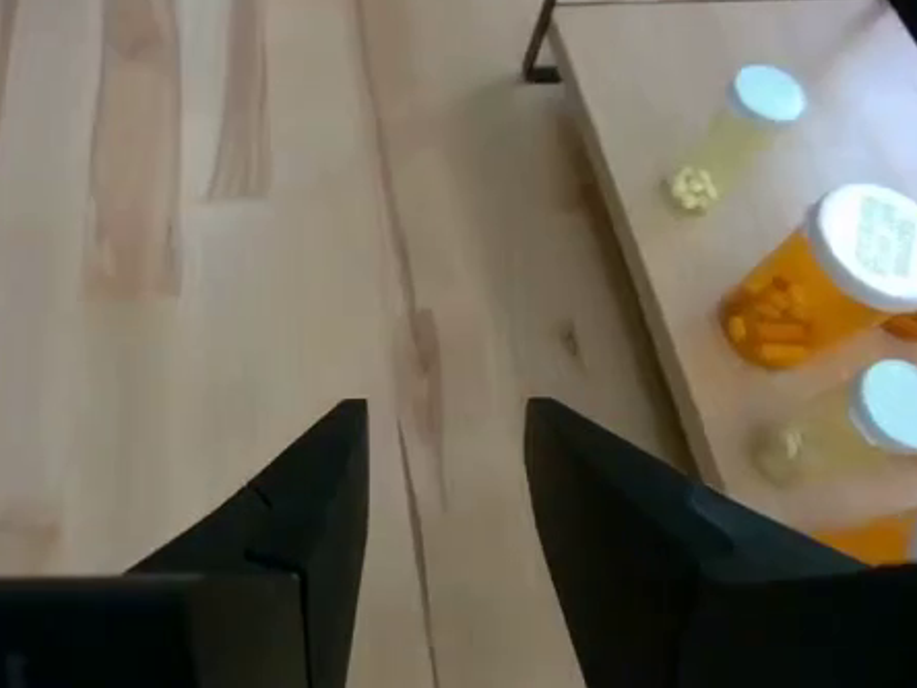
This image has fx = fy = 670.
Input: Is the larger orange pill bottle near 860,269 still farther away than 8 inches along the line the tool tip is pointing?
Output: no
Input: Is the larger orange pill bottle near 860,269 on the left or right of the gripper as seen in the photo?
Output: The larger orange pill bottle near 860,269? right.
